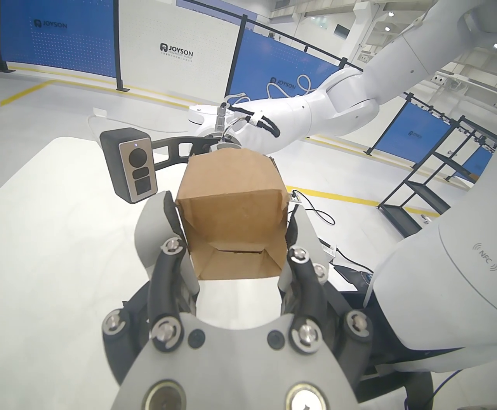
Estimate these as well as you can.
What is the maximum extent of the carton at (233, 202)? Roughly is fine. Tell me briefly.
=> 10 cm end to end.
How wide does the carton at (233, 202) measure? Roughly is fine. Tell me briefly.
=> Around 6 cm, I'd say.
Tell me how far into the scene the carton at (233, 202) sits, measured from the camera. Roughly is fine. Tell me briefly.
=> Maybe 11 cm.
